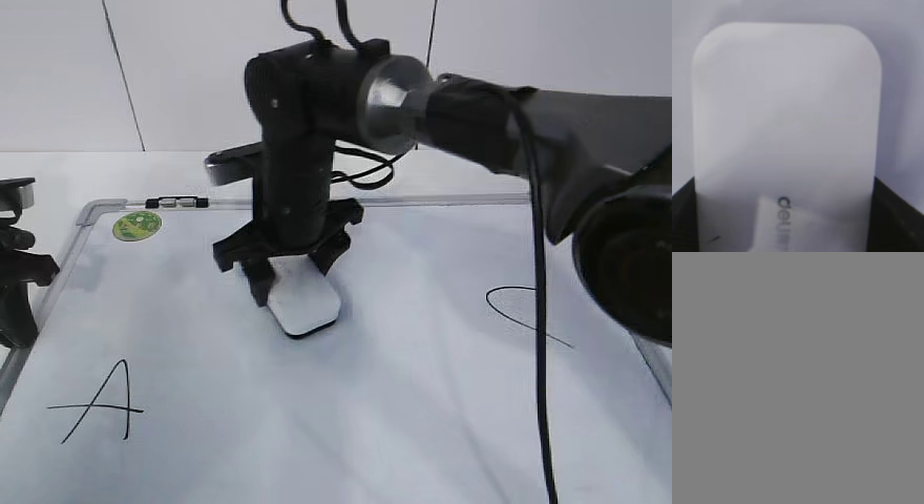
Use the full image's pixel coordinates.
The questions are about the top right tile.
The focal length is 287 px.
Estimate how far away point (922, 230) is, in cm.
7.5
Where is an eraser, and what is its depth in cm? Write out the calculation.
Location: (784, 117)
Edges: (693, 152), (876, 152)
Size in pixels = 876 - 693 = 183 px
Real size ~ 6.1 cm
Distance = focal length * real size / size in pixels = 287 * 6.1 / 183 = 9.6 cm
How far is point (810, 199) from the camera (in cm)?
9.9
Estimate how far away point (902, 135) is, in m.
0.115
